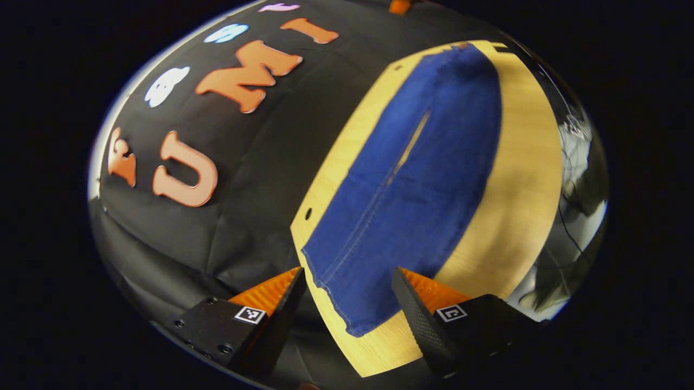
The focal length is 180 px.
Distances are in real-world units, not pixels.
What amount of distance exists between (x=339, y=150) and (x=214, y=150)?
0.571 metres

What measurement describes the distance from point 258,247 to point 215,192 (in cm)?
37.8

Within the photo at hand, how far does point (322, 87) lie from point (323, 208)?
637mm

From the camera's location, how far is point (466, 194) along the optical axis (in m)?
0.208

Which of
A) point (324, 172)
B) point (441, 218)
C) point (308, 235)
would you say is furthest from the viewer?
point (324, 172)

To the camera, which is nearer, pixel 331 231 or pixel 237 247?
pixel 331 231

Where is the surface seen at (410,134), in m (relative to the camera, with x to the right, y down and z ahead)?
(0.162, -0.182, 0.384)

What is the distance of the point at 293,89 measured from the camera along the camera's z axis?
0.596m

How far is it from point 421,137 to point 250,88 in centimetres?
68.8

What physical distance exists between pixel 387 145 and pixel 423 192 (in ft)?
0.761

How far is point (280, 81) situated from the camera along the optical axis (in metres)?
0.547

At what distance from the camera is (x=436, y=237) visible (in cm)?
22.3

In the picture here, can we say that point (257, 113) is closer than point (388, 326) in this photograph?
No

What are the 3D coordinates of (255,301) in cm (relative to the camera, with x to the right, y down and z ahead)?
(-5.5, 7.2, 7.7)

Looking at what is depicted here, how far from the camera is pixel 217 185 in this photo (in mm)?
598

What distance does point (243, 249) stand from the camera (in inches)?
28.30

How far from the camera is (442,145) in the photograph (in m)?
0.280

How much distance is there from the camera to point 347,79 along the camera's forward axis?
2.265 feet

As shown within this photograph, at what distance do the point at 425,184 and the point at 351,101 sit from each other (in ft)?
2.379

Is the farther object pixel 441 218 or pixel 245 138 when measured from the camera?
pixel 245 138

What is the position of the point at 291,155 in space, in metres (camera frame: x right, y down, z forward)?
(-0.242, -0.216, 0.731)

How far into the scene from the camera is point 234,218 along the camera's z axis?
68.7 centimetres

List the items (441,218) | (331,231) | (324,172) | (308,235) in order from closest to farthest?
1. (441,218)
2. (331,231)
3. (308,235)
4. (324,172)
